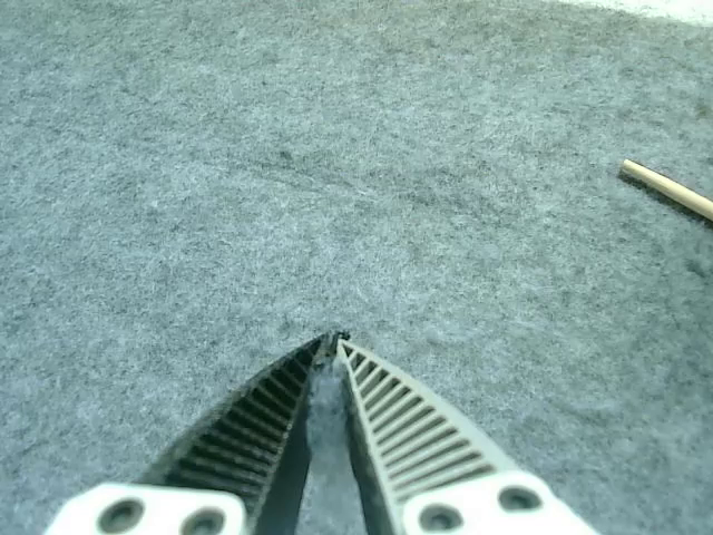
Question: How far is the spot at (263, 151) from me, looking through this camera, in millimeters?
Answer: Looks like 225 mm.

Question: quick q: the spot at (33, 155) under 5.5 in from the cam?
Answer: no

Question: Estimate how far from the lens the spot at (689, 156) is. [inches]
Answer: That's 7.8 in.

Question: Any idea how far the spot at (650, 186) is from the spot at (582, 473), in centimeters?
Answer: My estimate is 11.1 cm.

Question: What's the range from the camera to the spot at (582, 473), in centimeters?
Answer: I'd estimate 15.0 cm.

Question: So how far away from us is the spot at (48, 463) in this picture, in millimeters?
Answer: Approximately 170 mm.

